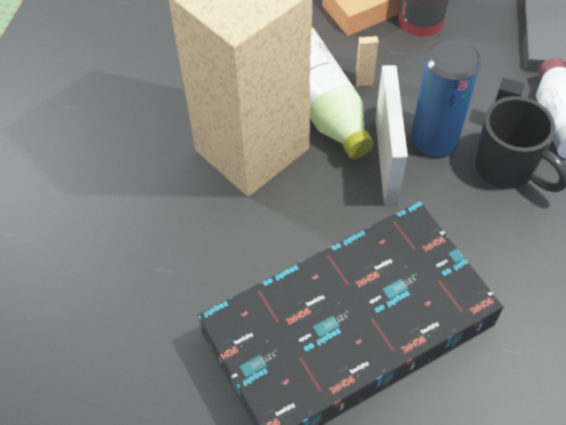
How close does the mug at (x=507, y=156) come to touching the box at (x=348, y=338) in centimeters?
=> approximately 9 centimeters
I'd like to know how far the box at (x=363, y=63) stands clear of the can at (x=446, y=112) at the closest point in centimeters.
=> approximately 8 centimeters
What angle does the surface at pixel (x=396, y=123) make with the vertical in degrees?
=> approximately 90°
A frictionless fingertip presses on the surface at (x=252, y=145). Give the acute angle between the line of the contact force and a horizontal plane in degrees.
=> approximately 0°
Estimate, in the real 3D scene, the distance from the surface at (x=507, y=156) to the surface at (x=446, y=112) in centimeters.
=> approximately 8 centimeters
